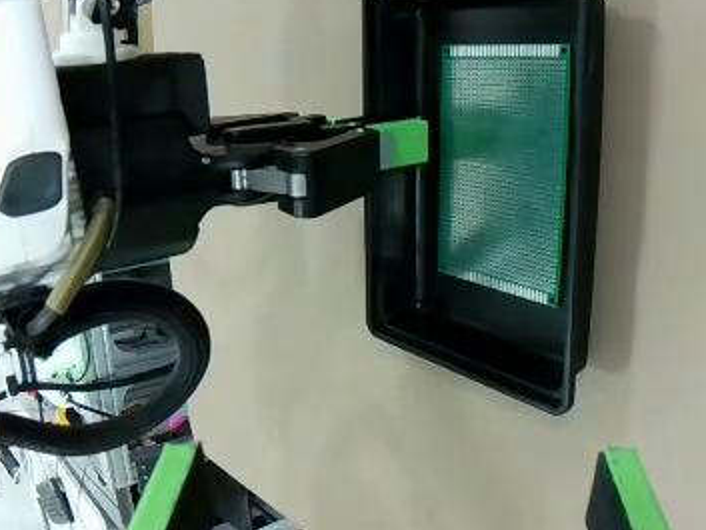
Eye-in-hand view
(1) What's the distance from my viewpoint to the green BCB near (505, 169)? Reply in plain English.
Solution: Around 0.333 m.
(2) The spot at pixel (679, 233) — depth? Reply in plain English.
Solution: Roughly 0.267 m.
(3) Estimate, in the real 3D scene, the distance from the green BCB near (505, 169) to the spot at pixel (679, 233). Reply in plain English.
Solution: Around 0.094 m, point to point.
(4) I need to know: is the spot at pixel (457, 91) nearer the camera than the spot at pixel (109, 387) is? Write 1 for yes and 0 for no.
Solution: 1
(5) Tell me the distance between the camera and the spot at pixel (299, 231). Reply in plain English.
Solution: The camera is 0.486 m from the spot at pixel (299, 231).
